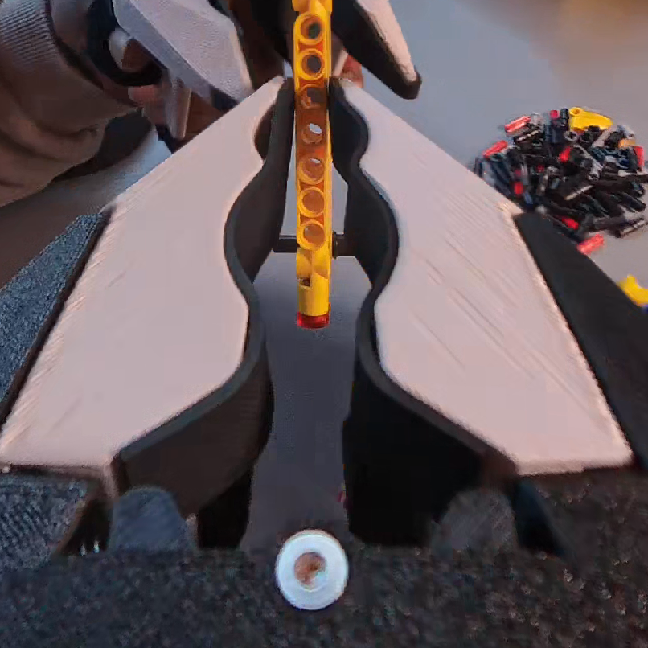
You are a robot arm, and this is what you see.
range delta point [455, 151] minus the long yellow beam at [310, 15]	24.1 centimeters
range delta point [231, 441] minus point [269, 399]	-22.5 centimeters
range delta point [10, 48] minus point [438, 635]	22.6 centimeters
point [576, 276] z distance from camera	8.6 centimeters
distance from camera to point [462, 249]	8.9 centimeters
